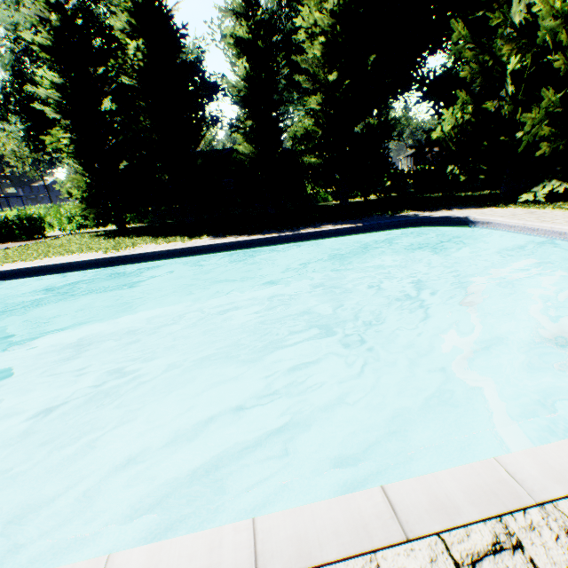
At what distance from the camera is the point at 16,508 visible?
4695 millimetres

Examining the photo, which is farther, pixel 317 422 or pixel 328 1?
pixel 328 1

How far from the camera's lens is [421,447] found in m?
4.61

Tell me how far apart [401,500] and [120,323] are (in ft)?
38.6

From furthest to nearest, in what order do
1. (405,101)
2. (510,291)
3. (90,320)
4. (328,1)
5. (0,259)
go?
(405,101) → (328,1) → (0,259) → (90,320) → (510,291)

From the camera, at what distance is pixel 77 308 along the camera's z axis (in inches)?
420

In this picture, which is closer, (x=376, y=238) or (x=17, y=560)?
(x=17, y=560)

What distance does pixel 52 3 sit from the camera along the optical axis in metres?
13.8

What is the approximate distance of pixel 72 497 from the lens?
4.72m

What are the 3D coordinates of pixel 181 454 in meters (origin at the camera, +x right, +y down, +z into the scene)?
(-1.87, 3.11, 5.17)

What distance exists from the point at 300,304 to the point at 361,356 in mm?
3756

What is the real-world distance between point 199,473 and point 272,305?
6.48m

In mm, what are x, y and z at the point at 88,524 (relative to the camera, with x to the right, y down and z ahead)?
(-2950, 3619, 4281)

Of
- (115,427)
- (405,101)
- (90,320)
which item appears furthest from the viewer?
(405,101)

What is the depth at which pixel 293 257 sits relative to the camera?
451 inches

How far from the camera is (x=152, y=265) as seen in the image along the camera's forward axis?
10.6 meters

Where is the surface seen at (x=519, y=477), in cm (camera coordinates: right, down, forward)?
(151, 124, 183)

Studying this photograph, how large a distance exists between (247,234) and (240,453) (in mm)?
8779

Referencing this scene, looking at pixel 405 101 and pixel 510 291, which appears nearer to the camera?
pixel 510 291

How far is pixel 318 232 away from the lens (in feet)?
37.0

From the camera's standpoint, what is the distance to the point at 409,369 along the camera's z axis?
20.8 feet

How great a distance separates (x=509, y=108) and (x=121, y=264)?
54.4 ft

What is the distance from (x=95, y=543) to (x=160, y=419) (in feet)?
7.25
